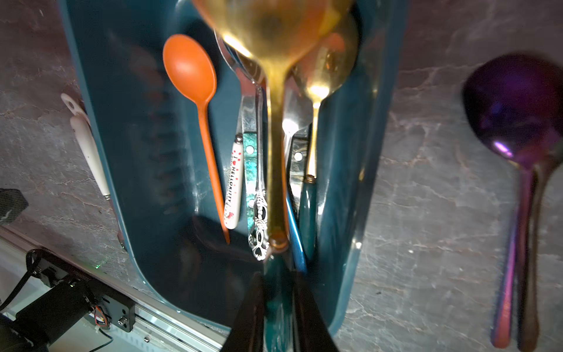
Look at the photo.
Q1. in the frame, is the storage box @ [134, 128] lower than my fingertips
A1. no

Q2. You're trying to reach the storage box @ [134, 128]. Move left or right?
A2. left

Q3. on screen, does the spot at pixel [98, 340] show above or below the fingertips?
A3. below

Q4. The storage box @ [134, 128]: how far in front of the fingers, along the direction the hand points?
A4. about 77 mm

